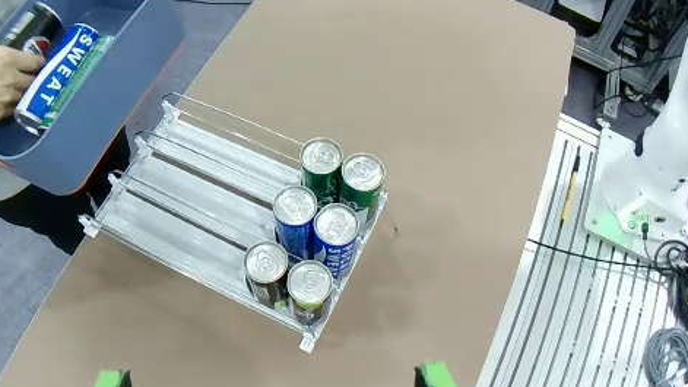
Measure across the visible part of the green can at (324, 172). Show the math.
Actual size ≈ 4.4 cm
Edge pixels: (303, 172), (339, 172)
Apparent size = 339 - 303 = 36 px
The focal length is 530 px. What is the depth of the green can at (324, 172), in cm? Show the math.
Distance from the camera = focal length * actual size / apparent size = 530 * 4.4 / 36 = 64.8 cm
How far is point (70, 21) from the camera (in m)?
0.657
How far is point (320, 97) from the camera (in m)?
0.839
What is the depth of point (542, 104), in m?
0.812
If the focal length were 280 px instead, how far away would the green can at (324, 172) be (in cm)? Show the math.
Distance from the camera = focal length * actual size / apparent size = 280 * 4.4 / 36 = 34.2 cm
